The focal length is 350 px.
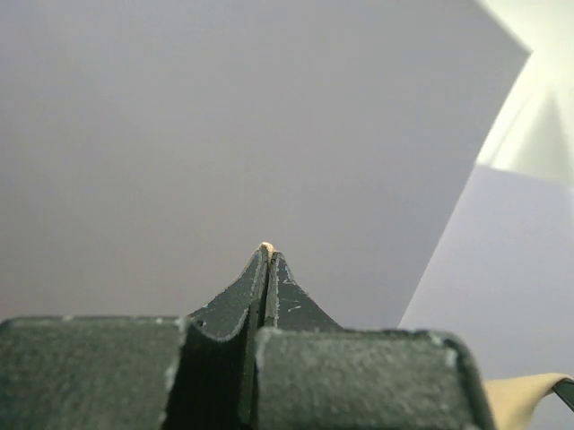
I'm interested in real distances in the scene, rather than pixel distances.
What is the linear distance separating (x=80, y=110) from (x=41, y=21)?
133 mm

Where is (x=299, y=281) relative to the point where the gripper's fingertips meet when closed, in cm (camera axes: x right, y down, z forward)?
(4.0, 14.6, 74.3)

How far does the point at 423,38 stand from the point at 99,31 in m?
0.675

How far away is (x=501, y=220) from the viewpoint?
0.919 metres

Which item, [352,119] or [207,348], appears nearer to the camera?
[207,348]

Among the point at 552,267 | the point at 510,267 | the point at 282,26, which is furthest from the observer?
the point at 510,267

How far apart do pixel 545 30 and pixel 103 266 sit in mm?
1315

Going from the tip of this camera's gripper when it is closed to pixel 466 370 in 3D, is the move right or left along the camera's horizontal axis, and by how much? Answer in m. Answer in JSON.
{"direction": "right", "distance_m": 0.022}

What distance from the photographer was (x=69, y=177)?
0.611m

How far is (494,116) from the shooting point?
0.977 meters

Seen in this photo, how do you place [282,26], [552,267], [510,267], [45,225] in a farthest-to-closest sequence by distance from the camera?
1. [510,267]
2. [552,267]
3. [282,26]
4. [45,225]

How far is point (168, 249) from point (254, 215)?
0.641ft

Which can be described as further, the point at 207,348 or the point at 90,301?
the point at 90,301

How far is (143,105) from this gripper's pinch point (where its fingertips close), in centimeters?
57.6

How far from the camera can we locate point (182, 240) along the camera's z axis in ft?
2.401

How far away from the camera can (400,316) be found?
3.608 ft

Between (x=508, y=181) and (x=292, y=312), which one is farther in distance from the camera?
(x=508, y=181)

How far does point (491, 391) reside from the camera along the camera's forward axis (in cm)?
42.7

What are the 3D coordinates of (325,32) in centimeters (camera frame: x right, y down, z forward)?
(8.0, -37.7, 71.1)

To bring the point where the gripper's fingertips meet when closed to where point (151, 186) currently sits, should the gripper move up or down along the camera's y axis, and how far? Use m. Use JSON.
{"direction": "up", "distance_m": 0.076}

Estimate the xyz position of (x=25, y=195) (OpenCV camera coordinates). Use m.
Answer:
(-0.444, -0.037, 0.592)

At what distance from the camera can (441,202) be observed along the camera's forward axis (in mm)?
1002

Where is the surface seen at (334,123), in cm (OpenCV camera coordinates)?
(11.0, -21.1, 78.5)

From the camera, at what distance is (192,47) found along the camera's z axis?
2.047 ft

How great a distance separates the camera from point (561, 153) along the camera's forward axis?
3.177ft

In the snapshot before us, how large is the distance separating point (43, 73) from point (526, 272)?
1.072 m

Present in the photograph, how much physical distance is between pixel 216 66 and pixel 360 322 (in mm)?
788
